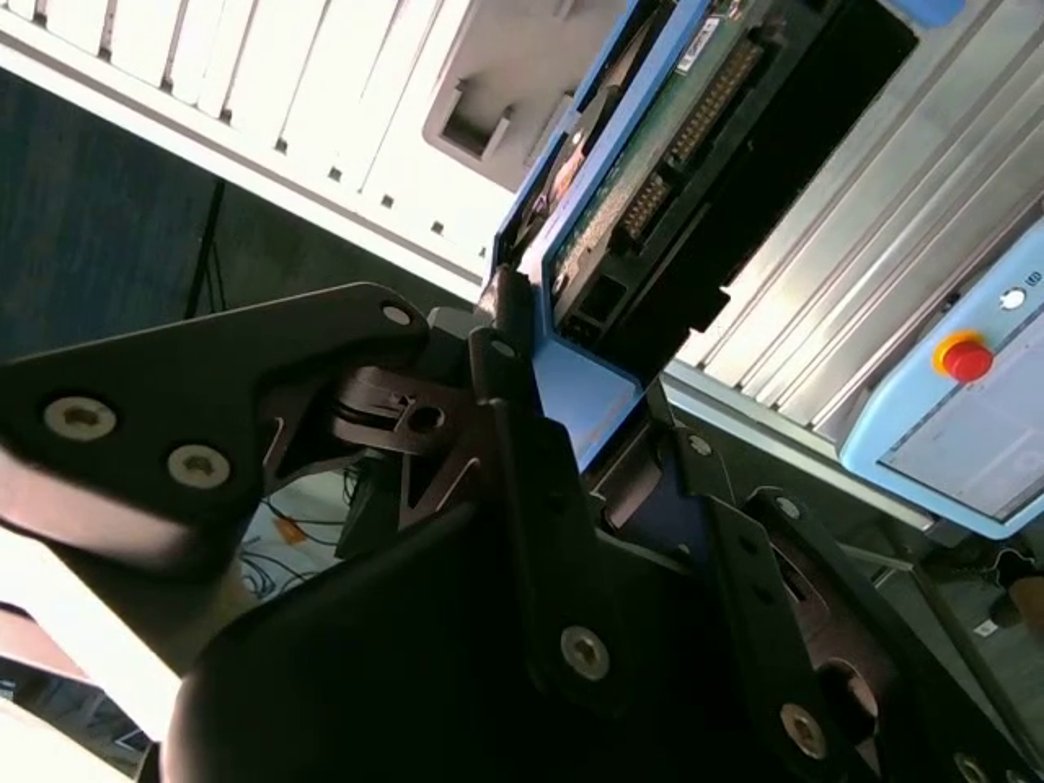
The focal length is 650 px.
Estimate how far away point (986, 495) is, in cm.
55.3
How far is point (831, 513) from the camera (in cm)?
162.9
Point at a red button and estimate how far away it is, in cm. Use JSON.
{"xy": [969, 359], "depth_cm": 45.0}
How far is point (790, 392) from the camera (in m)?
0.54
